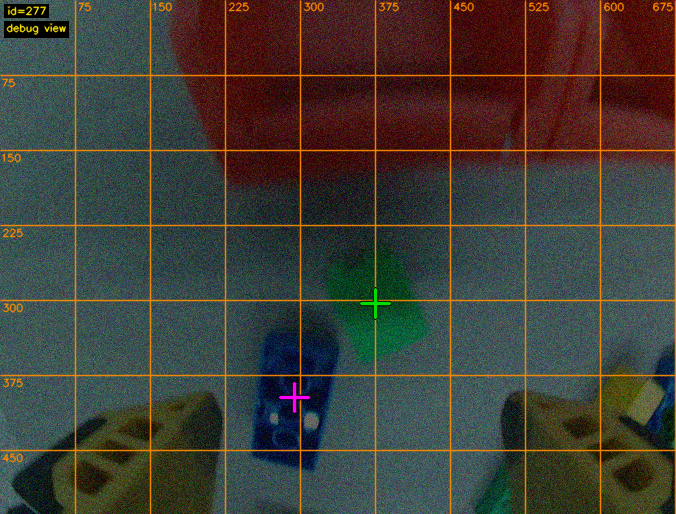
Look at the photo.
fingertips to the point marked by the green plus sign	5.5 centimetres
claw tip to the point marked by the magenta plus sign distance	5.7 centimetres
